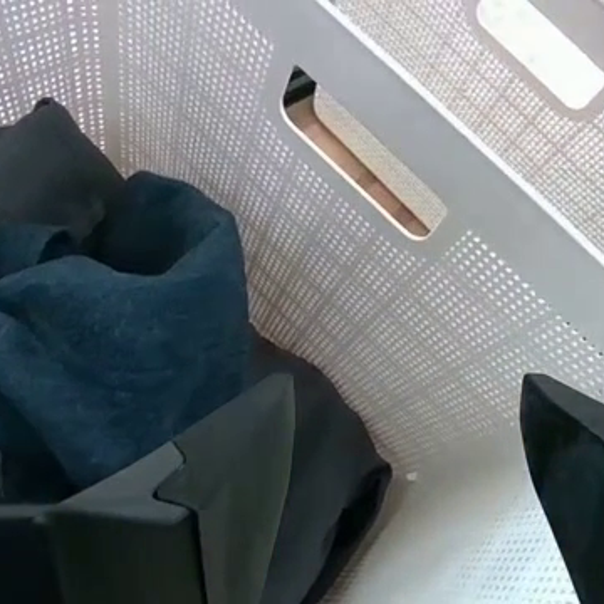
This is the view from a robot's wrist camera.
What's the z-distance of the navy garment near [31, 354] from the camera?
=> 16.3 cm
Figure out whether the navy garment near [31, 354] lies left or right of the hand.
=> Left
